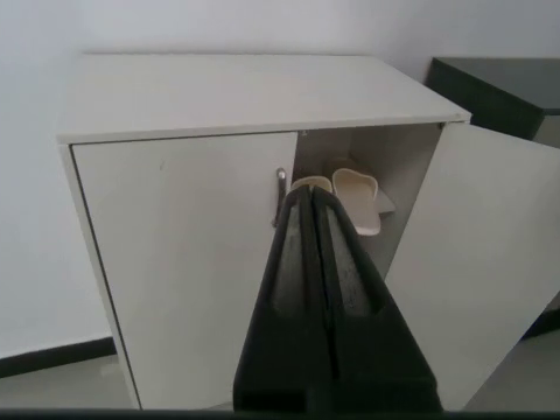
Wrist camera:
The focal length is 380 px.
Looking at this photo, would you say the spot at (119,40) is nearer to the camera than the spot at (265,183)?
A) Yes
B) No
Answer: B)
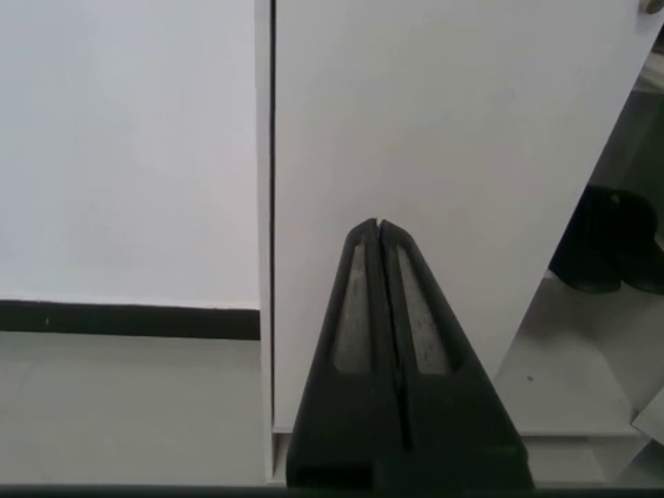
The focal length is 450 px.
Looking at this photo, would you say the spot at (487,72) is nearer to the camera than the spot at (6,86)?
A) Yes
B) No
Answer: A)
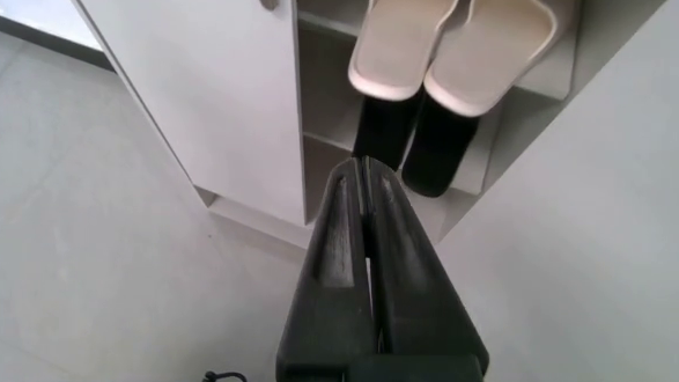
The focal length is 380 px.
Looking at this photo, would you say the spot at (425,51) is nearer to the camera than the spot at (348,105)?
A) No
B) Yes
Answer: B)
